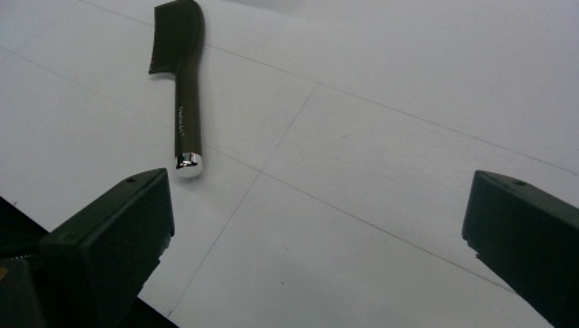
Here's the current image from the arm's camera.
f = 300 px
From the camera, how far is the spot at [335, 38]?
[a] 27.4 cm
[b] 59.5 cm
[a]
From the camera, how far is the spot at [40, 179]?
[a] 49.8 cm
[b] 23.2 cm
[b]
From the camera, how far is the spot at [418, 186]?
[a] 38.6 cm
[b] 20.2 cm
[b]
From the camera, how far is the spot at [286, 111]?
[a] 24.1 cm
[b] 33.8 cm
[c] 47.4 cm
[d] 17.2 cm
[a]
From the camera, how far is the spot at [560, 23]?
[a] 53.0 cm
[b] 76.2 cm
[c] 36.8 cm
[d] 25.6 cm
[d]
